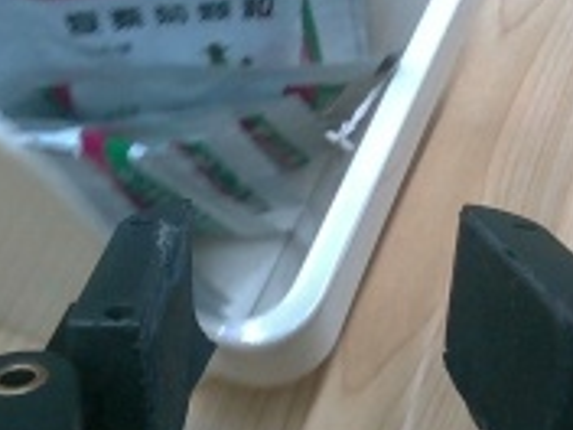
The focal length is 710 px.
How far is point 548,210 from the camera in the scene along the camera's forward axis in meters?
0.183

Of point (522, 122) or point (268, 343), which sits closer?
point (268, 343)

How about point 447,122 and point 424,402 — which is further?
point 447,122

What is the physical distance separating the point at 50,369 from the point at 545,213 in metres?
0.144

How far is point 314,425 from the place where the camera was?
16.5 cm

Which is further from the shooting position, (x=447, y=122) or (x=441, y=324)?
(x=447, y=122)

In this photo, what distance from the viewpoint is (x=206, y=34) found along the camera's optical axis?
15.4 cm

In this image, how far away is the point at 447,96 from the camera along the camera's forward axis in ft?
0.709

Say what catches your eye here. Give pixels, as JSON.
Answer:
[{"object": "sachets", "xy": [164, 4]}]

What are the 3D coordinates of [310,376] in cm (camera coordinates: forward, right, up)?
(17.2, 0.6, -4.0)

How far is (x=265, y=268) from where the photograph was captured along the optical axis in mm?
188

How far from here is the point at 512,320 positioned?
0.273ft

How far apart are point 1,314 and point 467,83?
0.153 m

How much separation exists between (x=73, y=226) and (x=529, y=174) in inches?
5.17

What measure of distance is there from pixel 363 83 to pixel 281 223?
0.049 meters

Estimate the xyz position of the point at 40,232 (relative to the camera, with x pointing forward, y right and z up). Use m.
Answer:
(0.116, -0.041, -0.003)

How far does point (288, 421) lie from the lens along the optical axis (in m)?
0.167

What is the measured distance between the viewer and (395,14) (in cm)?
20.0
